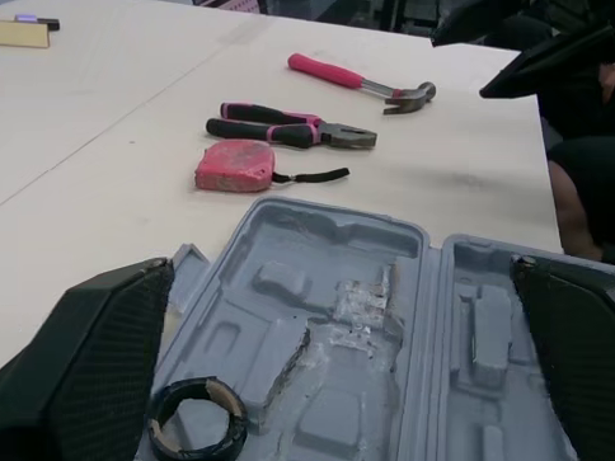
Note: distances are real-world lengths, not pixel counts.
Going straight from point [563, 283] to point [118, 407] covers 2.9in.
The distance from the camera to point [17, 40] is 24.3in.
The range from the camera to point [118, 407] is 2.9in.
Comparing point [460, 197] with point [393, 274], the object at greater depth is point [460, 197].
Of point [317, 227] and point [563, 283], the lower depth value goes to point [563, 283].
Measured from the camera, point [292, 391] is 9.3in away.
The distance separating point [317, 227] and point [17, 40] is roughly 20.6in.
